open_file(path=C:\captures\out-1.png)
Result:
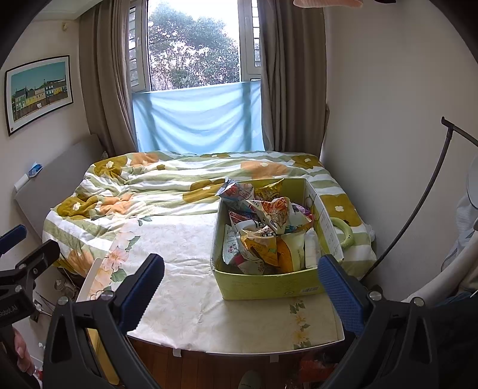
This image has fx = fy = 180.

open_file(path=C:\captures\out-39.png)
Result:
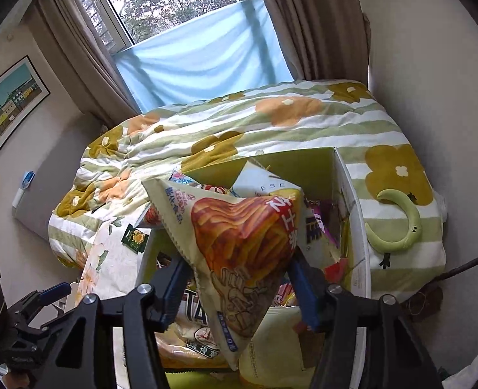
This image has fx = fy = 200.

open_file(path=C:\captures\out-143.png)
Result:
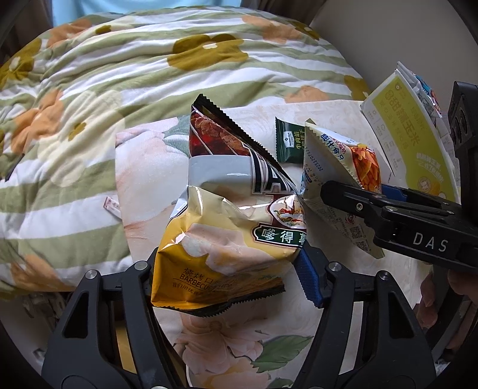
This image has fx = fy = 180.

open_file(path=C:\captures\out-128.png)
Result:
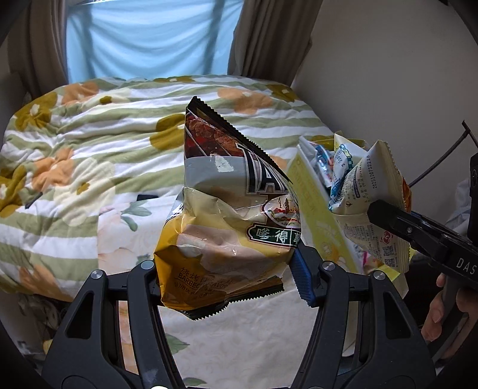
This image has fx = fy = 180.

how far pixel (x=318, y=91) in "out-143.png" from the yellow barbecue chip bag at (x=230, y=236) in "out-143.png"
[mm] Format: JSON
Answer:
{"result_mm": 708}
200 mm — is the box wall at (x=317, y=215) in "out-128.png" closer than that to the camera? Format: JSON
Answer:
{"result": false}
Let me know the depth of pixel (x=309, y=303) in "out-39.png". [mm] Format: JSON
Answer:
{"result_mm": 70}
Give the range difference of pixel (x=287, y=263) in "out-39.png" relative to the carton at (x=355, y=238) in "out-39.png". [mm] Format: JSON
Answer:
{"result_mm": -63}
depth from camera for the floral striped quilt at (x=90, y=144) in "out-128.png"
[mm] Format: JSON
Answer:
{"result_mm": 605}
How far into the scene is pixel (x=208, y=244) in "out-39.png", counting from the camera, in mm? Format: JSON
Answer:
{"result_mm": 90}
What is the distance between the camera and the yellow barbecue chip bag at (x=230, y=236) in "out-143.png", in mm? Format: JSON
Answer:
{"result_mm": 84}
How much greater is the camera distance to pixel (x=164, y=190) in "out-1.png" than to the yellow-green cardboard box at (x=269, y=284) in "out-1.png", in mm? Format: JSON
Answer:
{"result_mm": 747}
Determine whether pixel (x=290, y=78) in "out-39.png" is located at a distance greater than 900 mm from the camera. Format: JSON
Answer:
{"result": true}
